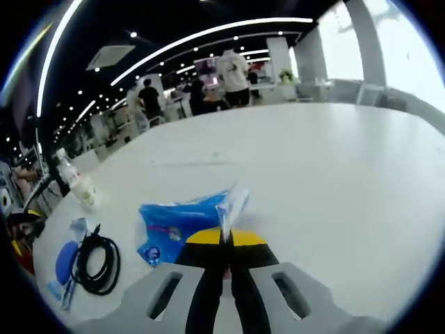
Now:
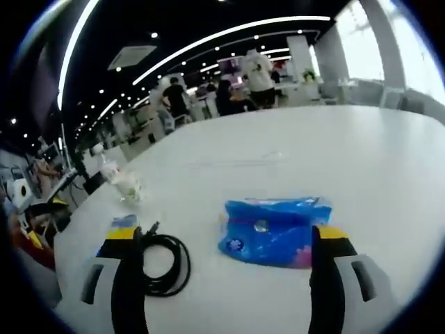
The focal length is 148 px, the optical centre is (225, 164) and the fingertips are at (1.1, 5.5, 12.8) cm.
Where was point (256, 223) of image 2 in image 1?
[169, 229]
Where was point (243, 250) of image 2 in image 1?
[158, 259]
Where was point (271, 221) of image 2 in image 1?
[184, 227]
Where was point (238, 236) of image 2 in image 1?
[156, 244]
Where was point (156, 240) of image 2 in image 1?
[98, 242]
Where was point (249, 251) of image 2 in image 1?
[163, 260]
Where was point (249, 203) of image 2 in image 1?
[161, 207]
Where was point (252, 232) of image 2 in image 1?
[168, 240]
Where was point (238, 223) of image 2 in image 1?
[156, 229]
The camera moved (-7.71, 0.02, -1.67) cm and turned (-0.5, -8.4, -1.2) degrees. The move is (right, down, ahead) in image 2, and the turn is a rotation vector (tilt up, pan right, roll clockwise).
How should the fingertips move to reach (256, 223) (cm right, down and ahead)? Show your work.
Same point in image 1: (169, 229)
Lens distortion: too large to triangulate
Depth by eye ~ 16.7 cm
Right of the camera ~ 3.8 cm
Down from the camera ~ 7.1 cm
From the fingertips = (right, down, depth) - fingertips = (3.8, 7.1, 16.7) - (1.1, 5.5, 12.8) = (2.7, 1.6, 3.9) cm
Between the fingers? no
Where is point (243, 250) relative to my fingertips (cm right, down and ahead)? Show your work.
Same point in image 1: (158, 259)
Lens distortion: too large to triangulate
Depth by eye ~ 15.3 cm
Right of the camera ~ 2.1 cm
Down from the camera ~ 10.3 cm
From the fingertips = (right, down, depth) - fingertips = (2.1, 10.3, 15.3) - (1.1, 5.5, 12.8) = (1.0, 4.8, 2.5) cm
Between the fingers? no
